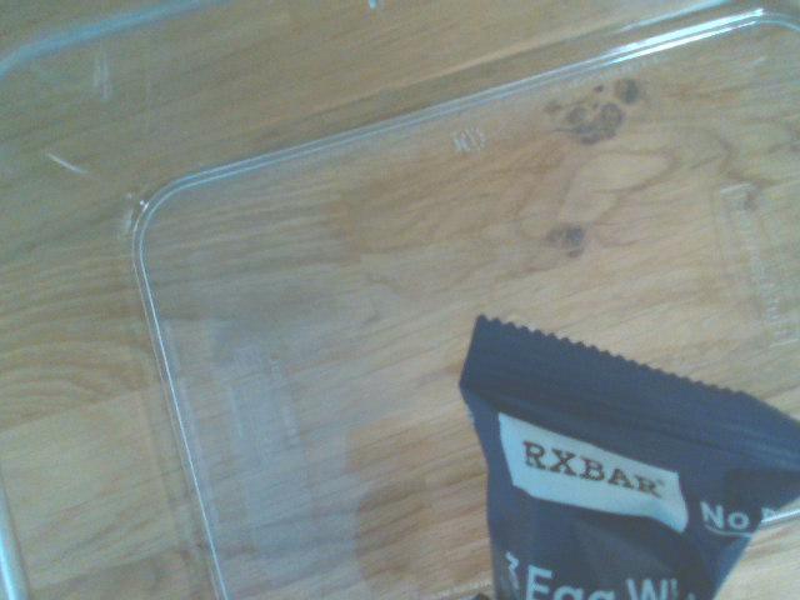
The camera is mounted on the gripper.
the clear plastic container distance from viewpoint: 249 millimeters
